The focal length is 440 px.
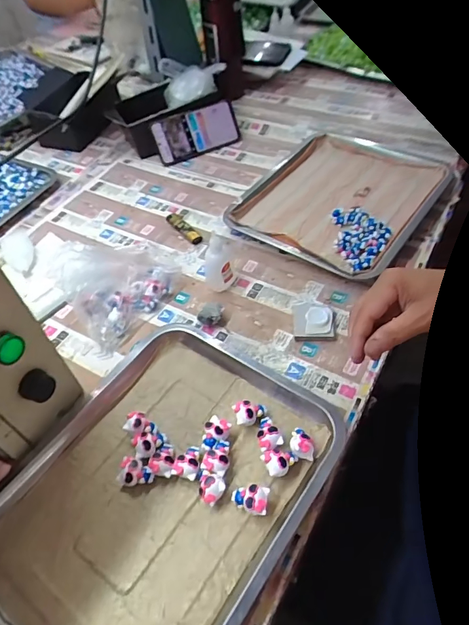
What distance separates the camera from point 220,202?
70.6 centimetres

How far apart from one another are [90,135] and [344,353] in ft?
2.015

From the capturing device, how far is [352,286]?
1.883ft

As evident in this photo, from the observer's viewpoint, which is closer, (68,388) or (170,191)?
(68,388)

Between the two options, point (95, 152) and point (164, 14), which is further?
point (95, 152)

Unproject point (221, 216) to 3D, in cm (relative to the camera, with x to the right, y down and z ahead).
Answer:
(-2.1, -14.9, 68.2)

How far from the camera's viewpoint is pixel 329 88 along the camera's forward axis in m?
0.834

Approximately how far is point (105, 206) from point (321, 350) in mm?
436

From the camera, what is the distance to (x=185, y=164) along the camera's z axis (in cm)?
76.2

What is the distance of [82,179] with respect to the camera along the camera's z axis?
775 millimetres

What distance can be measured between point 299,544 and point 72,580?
207 millimetres

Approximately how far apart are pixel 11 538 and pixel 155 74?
73.1 cm

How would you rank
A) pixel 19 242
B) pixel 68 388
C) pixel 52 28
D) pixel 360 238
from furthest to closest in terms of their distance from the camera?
pixel 52 28 → pixel 19 242 → pixel 360 238 → pixel 68 388

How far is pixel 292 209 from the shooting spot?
0.680 metres

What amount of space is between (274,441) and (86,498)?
0.653 feet

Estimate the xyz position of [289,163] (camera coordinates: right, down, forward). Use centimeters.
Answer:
(9.3, -25.1, 74.1)

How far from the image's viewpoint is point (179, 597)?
0.379 metres

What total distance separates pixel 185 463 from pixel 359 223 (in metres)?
0.410

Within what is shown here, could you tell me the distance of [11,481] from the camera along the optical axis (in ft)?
1.465

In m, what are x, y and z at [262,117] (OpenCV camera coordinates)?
(0.051, -0.359, 0.808)

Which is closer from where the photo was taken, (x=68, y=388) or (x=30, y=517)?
(x=30, y=517)

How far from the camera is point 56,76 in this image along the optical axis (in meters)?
0.834

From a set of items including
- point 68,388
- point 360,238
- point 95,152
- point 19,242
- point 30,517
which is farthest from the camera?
point 95,152
